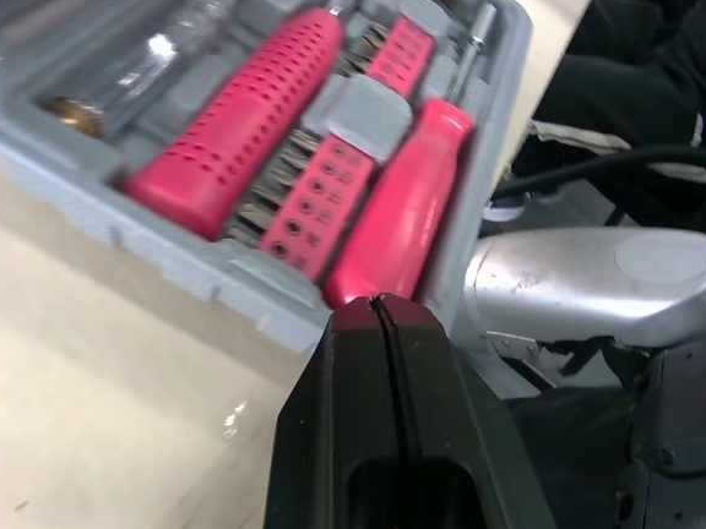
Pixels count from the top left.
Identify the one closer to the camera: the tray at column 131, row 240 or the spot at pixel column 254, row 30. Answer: The tray at column 131, row 240.
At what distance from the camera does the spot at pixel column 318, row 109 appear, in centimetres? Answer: Approximately 14.1 cm.
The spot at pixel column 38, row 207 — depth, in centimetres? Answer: Approximately 10.9 cm.
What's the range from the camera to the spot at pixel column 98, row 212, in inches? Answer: Approximately 3.9 in.
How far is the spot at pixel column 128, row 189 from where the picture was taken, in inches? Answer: Approximately 4.1 in.
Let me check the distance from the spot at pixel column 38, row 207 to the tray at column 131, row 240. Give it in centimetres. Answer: Approximately 2.7 cm.
